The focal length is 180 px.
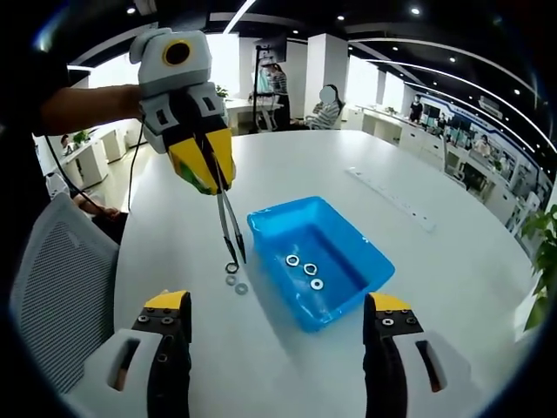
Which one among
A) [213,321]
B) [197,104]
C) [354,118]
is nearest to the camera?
[197,104]

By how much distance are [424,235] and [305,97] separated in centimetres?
460.3

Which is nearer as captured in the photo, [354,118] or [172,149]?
[172,149]

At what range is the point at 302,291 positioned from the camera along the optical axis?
210 millimetres

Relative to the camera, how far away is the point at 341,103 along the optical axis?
180.5 centimetres

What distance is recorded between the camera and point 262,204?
1.160 feet

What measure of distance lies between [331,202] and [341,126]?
3.89 m

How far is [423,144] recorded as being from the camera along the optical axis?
171.5 centimetres

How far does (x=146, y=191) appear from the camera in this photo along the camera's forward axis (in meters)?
0.38

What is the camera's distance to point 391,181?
469 mm

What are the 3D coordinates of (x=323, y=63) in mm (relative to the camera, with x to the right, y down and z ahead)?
(967, -3312, 2979)

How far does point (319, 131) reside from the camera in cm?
88.9

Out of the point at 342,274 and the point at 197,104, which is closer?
the point at 197,104

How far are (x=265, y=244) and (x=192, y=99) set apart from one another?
0.575 ft

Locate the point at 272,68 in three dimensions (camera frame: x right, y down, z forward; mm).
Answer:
(-78, -1691, 1663)

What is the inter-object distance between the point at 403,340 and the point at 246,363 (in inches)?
5.84

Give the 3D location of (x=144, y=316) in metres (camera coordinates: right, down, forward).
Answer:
(-0.094, 0.072, 0.087)

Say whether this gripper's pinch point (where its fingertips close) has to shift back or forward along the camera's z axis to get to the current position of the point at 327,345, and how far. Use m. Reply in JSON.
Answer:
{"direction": "forward", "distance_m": 0.031}

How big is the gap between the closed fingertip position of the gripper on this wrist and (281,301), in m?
0.09

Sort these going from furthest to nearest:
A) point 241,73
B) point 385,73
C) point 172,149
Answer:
point 385,73 > point 241,73 > point 172,149

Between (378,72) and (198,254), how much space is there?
6.16 m

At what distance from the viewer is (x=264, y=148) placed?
614 millimetres

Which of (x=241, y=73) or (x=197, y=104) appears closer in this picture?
(x=197, y=104)

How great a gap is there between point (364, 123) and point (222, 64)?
121.86 inches

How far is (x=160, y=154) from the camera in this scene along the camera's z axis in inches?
23.52

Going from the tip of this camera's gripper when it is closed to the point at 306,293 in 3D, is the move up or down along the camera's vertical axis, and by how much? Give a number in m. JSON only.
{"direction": "down", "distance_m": 0.036}

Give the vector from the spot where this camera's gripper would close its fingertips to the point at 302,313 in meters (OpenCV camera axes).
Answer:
(0.018, 0.034, 0.031)
